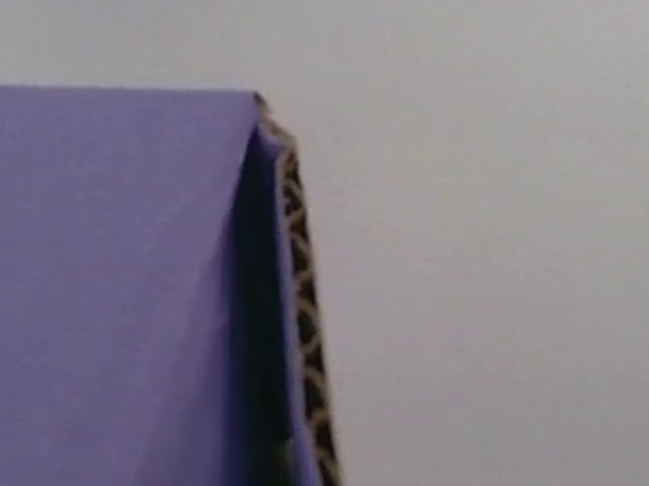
### Give the depth of pixel (x=548, y=50) relative to the camera.
Measured from the camera, pixel (x=548, y=50) is 249 mm away.

### Give the depth of pixel (x=7, y=12) relative to the camera.
Measured from the camera, pixel (x=7, y=12) is 273 mm away.

### Give the depth of pixel (x=457, y=469) relative to the camera.
Measured from the camera, pixel (x=457, y=469) is 207 mm away.

### Give the depth of pixel (x=163, y=77) relative to the camera.
Measured from the camera, pixel (x=163, y=77) is 258 mm away.

### Give the depth of pixel (x=453, y=426) relative to the camera.
Measured from the camera, pixel (x=453, y=426) is 211 mm away.

### Give the depth of pixel (x=168, y=23) relative to the camera.
Measured from the camera, pixel (x=168, y=23) is 265 mm away.

### If you stretched a string from pixel (x=453, y=426) straight to pixel (x=595, y=322), how long would it be?
The straight-line distance between pixel (x=453, y=426) and pixel (x=595, y=322) is 44 mm.

### How far is pixel (x=7, y=12) to pixel (x=457, y=469)?
Measured point to point, pixel (x=7, y=12) and pixel (x=457, y=469) are 190 mm apart.

